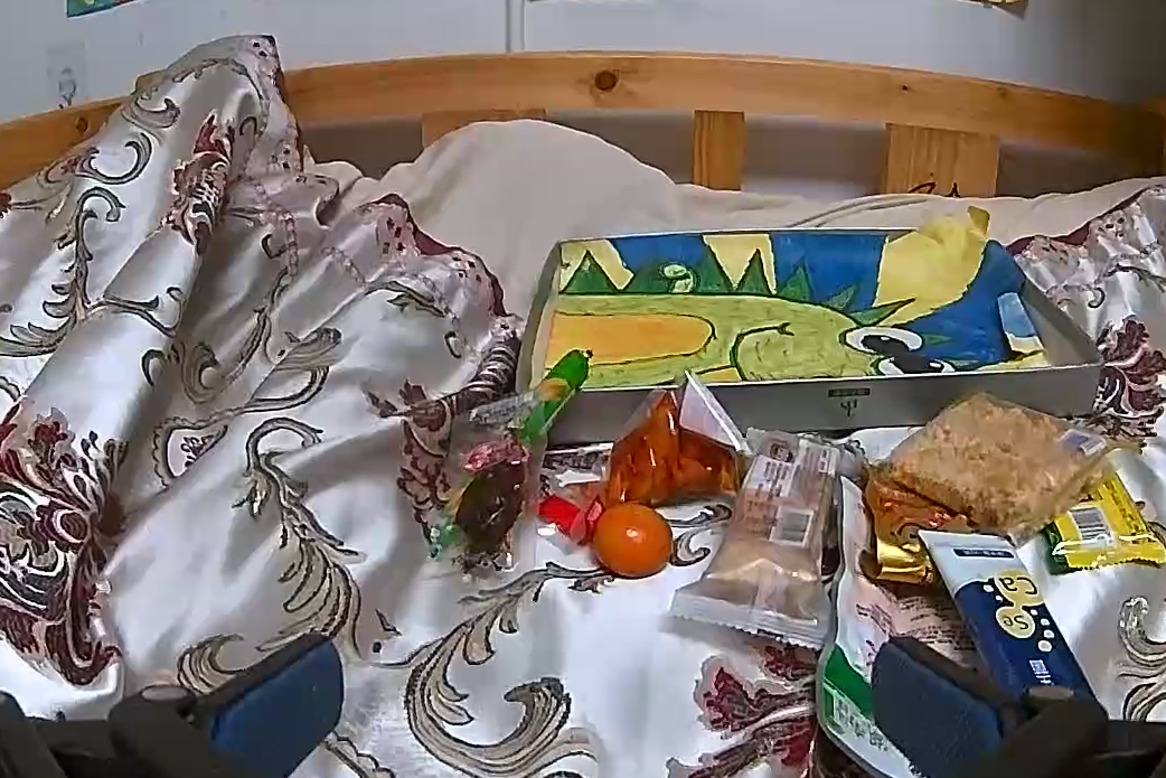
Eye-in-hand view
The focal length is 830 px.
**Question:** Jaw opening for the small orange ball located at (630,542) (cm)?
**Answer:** My estimate is 3.4 centimeters.

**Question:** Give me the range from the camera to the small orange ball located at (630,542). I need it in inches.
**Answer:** Approximately 13.8 inches.

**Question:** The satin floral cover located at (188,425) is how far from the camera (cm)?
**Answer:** Roughly 43.6 centimeters from the viewpoint.

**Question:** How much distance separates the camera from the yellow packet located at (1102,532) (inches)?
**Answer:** 12.8 inches or so.

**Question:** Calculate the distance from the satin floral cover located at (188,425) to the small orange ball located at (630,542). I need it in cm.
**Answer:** 27.1 centimeters or so.

